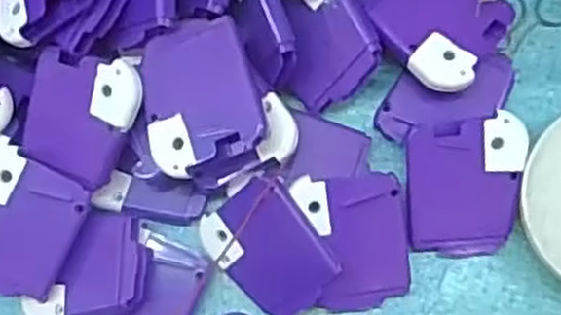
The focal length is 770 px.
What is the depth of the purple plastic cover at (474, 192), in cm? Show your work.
Opposite edges: (465, 120), (465, 256)
Physical size ≈ 6.2 cm
Apparent size = 256 - 120 = 136 px
Distance from the camera = focal length · physical size / apparent size = 770 · 6.2 / 136 = 35.1 cm
